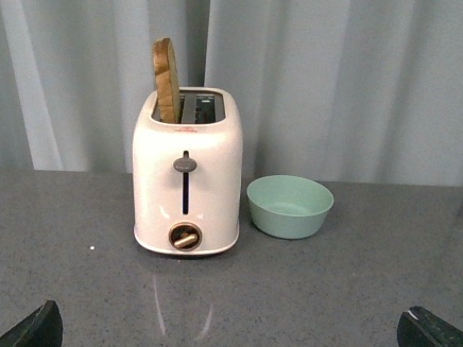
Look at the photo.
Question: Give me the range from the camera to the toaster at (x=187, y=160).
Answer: approximately 17.4 in

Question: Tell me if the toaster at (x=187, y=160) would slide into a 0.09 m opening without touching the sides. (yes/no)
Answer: no

